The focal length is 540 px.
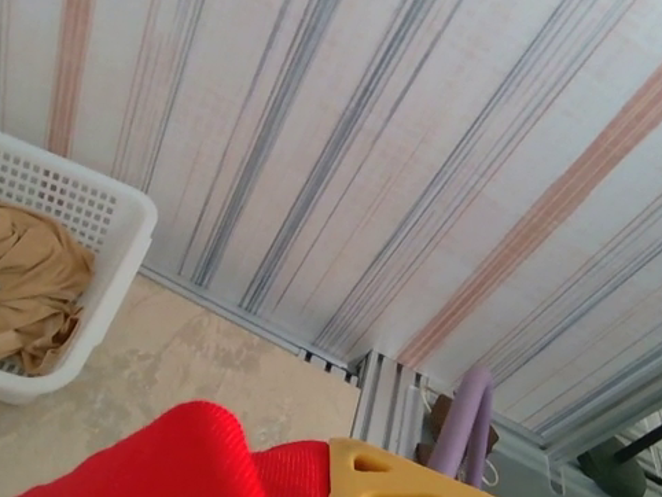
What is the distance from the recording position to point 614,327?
628mm

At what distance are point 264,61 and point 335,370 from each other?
39.1 cm

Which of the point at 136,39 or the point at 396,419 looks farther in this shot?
the point at 396,419

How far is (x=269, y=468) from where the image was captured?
0.256 feet

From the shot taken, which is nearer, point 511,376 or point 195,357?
point 195,357

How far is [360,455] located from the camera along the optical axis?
0.272 feet

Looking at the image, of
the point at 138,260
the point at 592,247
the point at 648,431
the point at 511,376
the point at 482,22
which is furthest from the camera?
the point at 648,431

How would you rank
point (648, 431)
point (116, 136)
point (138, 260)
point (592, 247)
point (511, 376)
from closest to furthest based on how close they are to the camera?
point (138, 260) → point (592, 247) → point (116, 136) → point (511, 376) → point (648, 431)

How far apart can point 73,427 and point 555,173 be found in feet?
1.726

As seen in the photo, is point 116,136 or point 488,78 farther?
point 116,136

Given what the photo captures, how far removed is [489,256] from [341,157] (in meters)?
0.201

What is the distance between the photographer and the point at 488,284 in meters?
0.630

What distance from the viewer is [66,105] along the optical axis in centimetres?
61.3

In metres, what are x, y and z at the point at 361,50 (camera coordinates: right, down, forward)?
(0.029, -0.186, 0.509)

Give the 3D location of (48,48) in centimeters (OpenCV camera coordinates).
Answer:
(-30.6, -21.7, 57.7)

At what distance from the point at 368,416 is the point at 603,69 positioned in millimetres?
446

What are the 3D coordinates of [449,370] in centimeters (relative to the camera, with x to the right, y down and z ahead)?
(16.1, 16.5, 72.3)

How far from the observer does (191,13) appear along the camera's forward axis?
523mm

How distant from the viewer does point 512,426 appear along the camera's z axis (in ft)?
2.437

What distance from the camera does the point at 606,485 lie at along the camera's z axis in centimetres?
73.7

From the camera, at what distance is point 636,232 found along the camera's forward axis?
55.3cm

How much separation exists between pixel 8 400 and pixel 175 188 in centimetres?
29.5

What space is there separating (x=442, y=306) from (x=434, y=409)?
0.137 m
